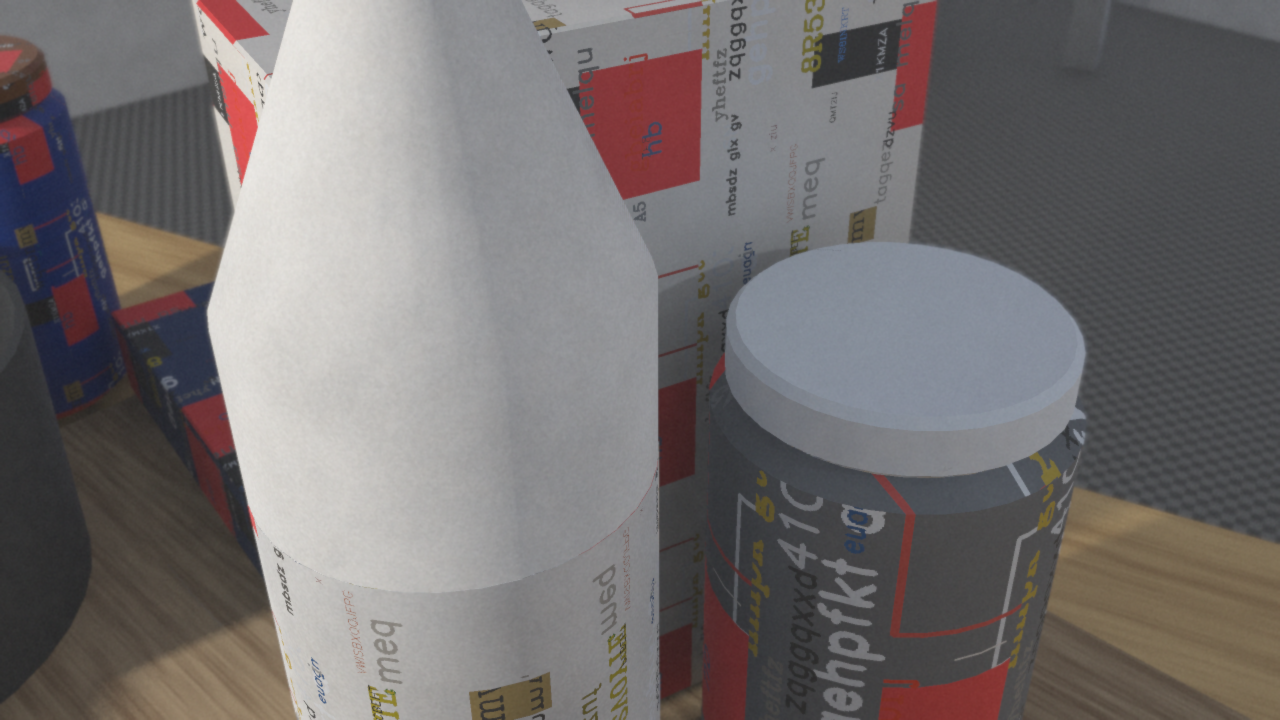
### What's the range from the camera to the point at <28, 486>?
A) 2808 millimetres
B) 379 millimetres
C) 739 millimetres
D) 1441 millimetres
B

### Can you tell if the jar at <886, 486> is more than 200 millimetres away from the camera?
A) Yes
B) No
A

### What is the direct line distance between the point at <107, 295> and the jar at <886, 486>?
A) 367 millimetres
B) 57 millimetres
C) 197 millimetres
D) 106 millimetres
A

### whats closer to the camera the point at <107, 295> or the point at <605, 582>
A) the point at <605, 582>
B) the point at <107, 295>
A

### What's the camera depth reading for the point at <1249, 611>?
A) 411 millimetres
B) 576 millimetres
A

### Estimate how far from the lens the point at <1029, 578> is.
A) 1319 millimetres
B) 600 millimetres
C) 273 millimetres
C

